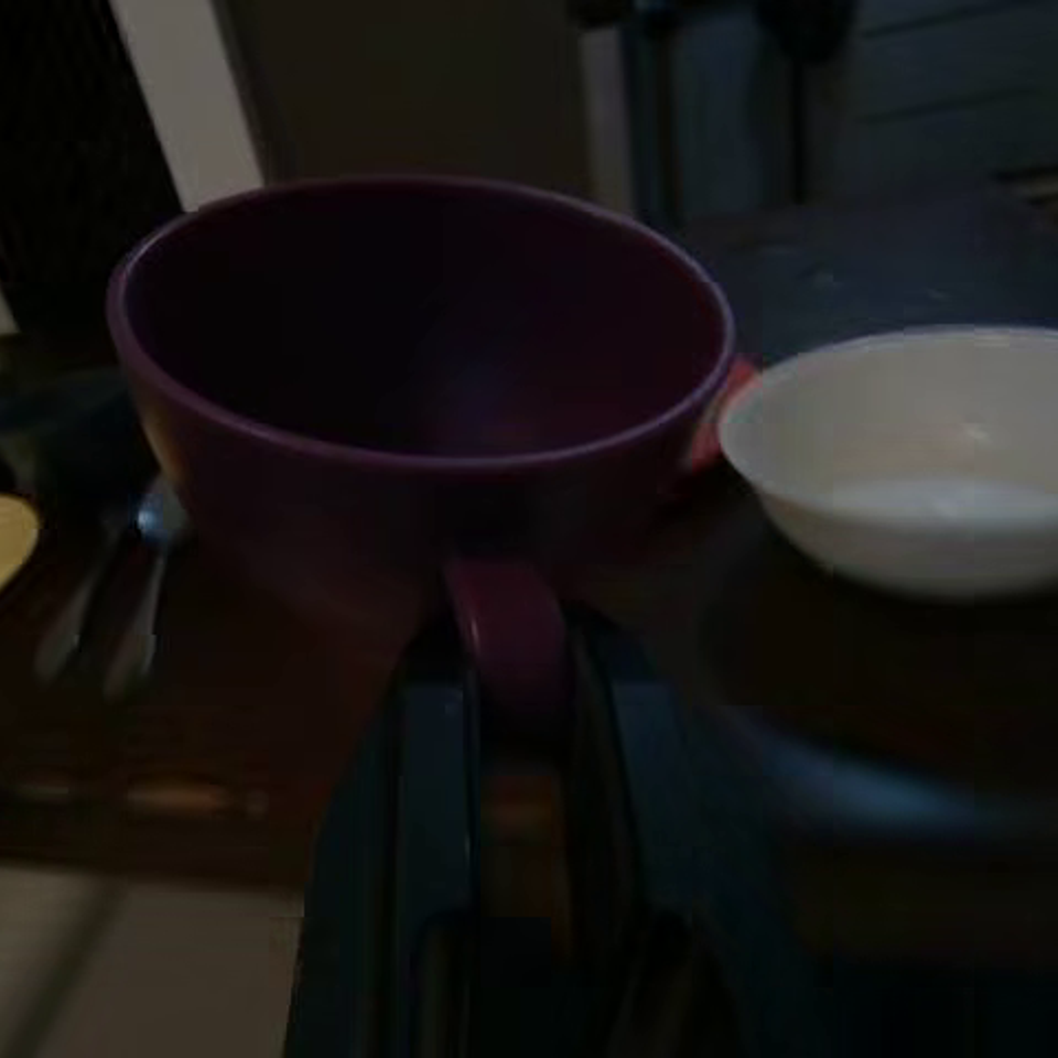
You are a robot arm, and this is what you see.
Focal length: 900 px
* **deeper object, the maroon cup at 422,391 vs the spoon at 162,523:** The spoon
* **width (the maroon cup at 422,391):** 8.0 cm
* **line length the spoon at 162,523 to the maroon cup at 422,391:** 29.7 cm
